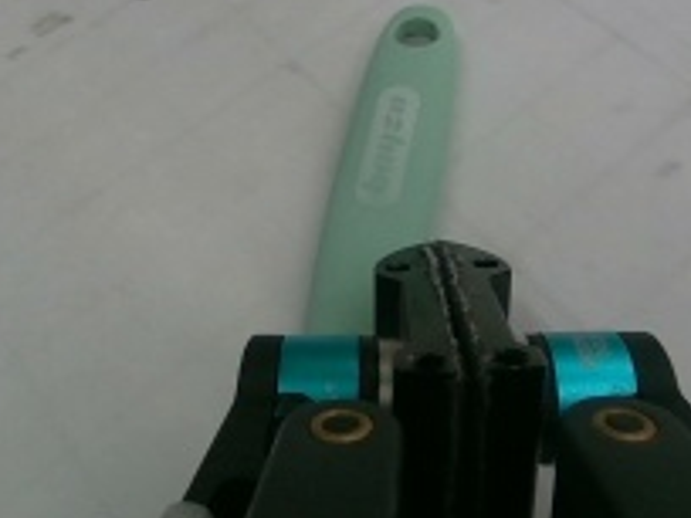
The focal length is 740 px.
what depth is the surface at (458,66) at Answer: 13.8 centimetres
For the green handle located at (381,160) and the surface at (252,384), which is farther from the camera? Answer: the green handle located at (381,160)
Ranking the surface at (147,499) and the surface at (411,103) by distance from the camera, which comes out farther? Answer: the surface at (411,103)
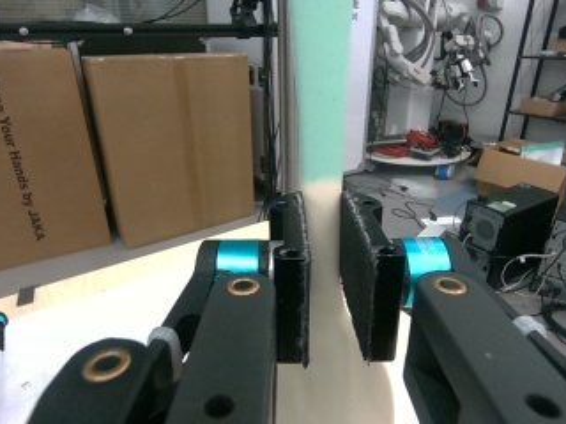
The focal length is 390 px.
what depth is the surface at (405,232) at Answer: 206.0 centimetres
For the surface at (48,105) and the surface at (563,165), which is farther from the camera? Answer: the surface at (563,165)
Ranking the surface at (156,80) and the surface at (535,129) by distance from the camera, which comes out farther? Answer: the surface at (535,129)
